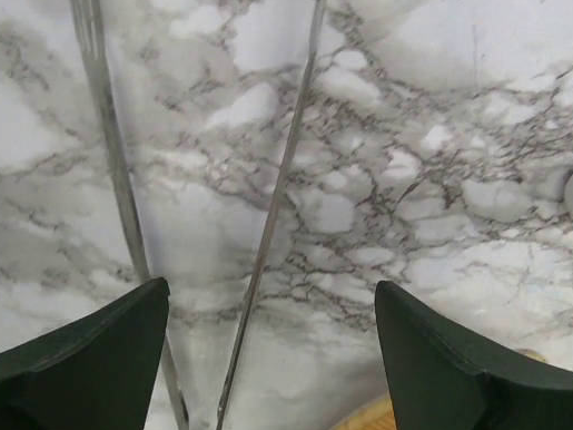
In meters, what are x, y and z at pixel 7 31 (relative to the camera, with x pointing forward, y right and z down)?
(0.228, -0.144, -0.094)

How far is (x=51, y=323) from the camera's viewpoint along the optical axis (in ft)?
0.782

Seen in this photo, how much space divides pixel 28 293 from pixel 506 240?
0.876ft

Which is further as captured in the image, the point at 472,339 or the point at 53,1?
the point at 53,1

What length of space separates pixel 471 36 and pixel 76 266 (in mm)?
246

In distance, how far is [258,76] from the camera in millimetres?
232

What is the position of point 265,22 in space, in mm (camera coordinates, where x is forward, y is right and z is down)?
(231, -11, -100)

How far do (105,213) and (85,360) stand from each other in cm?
16.1

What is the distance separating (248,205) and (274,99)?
2.27 inches

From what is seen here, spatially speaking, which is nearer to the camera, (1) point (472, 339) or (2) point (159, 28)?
(1) point (472, 339)

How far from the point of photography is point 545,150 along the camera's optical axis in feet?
0.784

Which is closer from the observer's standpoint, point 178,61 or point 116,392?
point 116,392

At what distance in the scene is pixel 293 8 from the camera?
231 millimetres

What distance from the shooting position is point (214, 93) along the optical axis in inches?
9.15

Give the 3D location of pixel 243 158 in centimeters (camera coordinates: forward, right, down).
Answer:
(23.5, -2.3, -3.0)

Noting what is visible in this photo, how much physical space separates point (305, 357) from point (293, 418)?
0.038m

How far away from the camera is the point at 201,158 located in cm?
23.5

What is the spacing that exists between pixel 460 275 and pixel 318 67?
0.138 m

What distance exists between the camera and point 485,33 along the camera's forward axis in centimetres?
23.4

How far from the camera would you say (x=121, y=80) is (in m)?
0.231

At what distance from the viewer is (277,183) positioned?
0.236 meters
